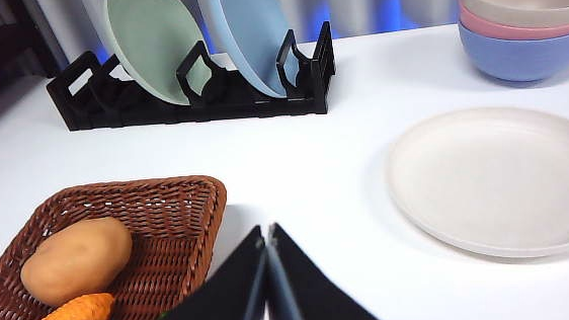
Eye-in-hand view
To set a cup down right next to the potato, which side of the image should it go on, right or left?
Left
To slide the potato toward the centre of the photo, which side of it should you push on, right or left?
Left
